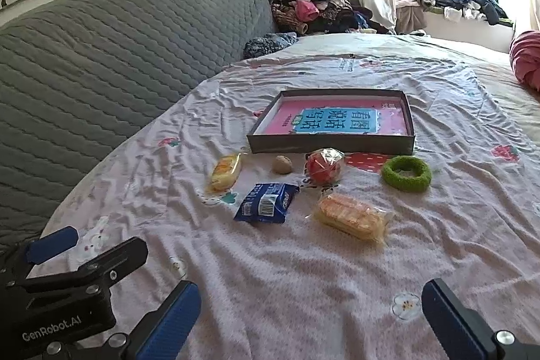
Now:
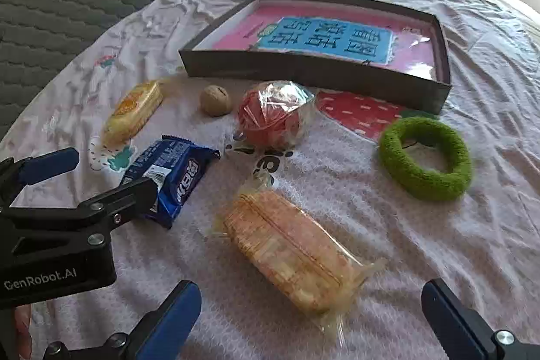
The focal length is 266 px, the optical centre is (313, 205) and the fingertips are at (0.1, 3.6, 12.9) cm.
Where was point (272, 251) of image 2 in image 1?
[345, 214]
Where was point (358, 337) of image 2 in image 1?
[391, 248]
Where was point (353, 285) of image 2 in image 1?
[384, 219]
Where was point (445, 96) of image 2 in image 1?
[413, 143]
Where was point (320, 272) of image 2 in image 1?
[368, 216]
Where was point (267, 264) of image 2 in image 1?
[345, 218]
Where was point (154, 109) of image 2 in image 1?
[239, 172]
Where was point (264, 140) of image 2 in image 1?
[325, 177]
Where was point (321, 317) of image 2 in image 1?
[372, 235]
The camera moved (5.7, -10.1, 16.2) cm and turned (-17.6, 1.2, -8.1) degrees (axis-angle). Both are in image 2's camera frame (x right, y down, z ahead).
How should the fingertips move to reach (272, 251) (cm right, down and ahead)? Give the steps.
In image 1: (345, 214)
Lens distortion: small
Without the rotation = (345, 214) rotated by (17.6, -1.2, 8.1) degrees = (345, 135)
Shift in y = 135 - 251 = -116 px
Pixels from centre = 135 - 205 = -70 px
Depth = (focal length * move down - pixels from centre * move ahead) / shift = (266 * (-10.1) - (-70) * 16.2) / (-116) = (-2686.6 - (-1134)) / (-116) = -1552.6 / (-116) = 13.4 cm
Right of the camera = (x - centre x) * depth / focal length = (272 - 313) * 13.4 / 266 = -2.1 cm
Down from the camera = (y - centre y) * depth / focal length = (251 - 205) * 13.4 / 266 = 2.3 cm
Offset = (right, down, depth) - fingertips = (-2.1, 2.3, 13.4) - (0.1, 3.6, 12.9) = (-2.2, -1.3, 0.5) cm
Between the fingers? maybe
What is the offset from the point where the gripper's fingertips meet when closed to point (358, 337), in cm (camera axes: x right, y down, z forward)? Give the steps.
In image 1: (391, 248)
Lens distortion: noticeable, but triangulation still works here
Without the rotation = (391, 248) rotated by (17.6, -1.2, 8.1) degrees = (383, 176)
Shift in y = 176 - 337 = -161 px
Pixels from centre = 176 - 205 = -29 px
Depth = (focal length * move down - pixels from centre * move ahead) / shift = (266 * (-10.1) - (-29) * 16.2) / (-161) = (-2686.6 - (-469.8)) / (-161) = -2216.8 / (-161) = 13.8 cm
Right of the camera: about 2.6 cm
Down from the camera: about 7.6 cm
Offset = (right, down, depth) - fingertips = (2.6, 7.6, 13.8) - (0.1, 3.6, 12.9) = (2.5, 4.0, 0.9) cm
Between the fingers? no
